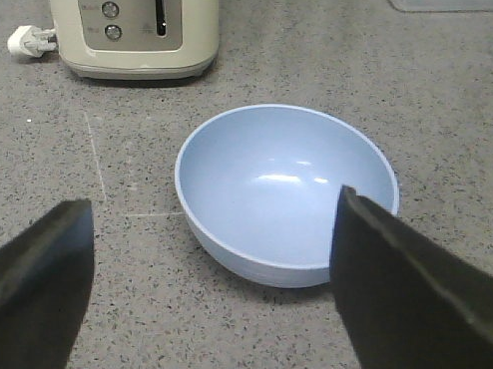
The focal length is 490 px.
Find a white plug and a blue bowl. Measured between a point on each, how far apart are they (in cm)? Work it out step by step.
White plug: pixel (29, 42), depth ≈ 47.4 cm
Blue bowl: pixel (262, 170), depth ≈ 35.8 cm
Gap across the image ≈ 24.0 cm
Depth gap = 47.4 - 35.8 = 11.6 cm
Straight-line distance = √(gap across the image² + depth gap²) = √(24.0² + 11.6²) = 26.7 cm
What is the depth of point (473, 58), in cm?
50.4
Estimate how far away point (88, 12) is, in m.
0.40
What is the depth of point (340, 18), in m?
0.57
